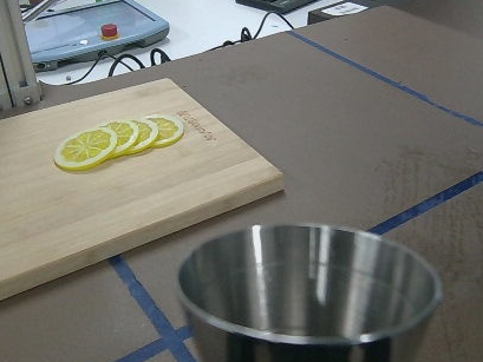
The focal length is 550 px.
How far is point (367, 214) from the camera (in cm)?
45.6
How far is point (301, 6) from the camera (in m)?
1.22
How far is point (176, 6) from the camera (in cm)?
123.7
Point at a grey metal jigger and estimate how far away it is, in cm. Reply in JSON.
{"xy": [308, 315], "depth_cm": 13.5}
